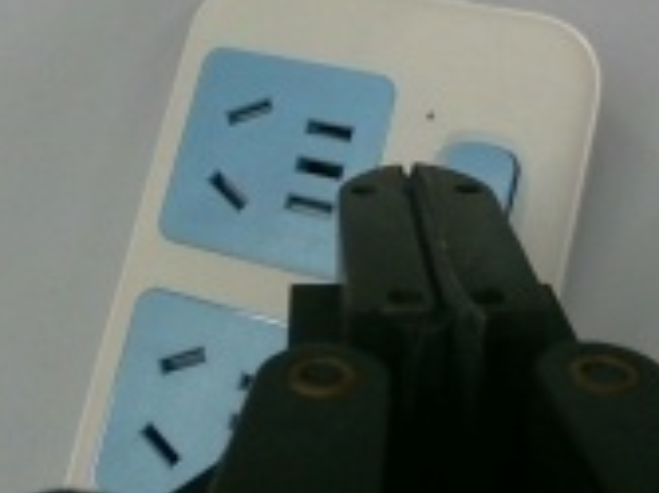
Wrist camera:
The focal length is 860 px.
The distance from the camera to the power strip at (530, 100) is 132 millimetres.
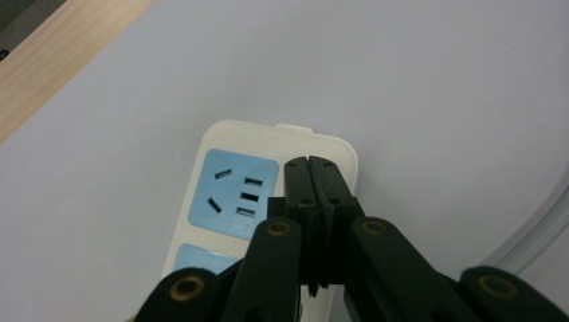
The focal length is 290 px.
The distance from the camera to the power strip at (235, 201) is 123 millimetres.
